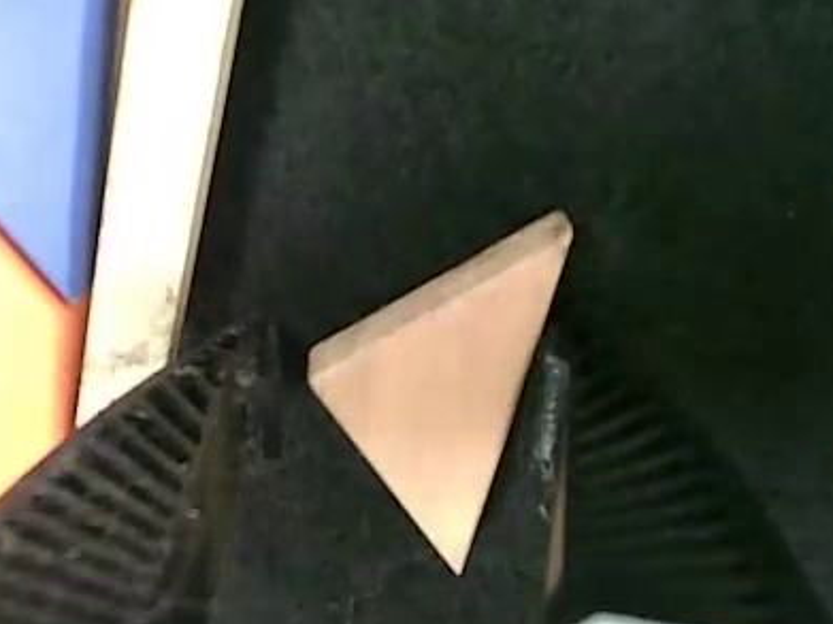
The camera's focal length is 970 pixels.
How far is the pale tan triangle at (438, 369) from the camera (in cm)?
11.4
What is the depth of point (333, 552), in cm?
13.0
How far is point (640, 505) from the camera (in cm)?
9.4
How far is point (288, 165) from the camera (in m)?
0.106
